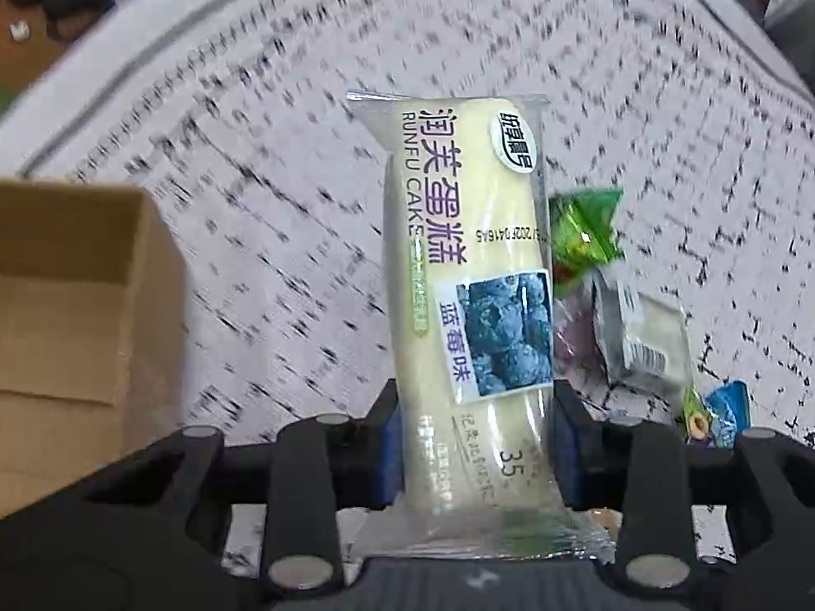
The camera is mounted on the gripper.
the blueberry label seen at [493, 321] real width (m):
0.025
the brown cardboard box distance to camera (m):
0.267
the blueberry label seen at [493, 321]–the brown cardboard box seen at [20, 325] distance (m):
0.292
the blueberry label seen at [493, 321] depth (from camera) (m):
0.137
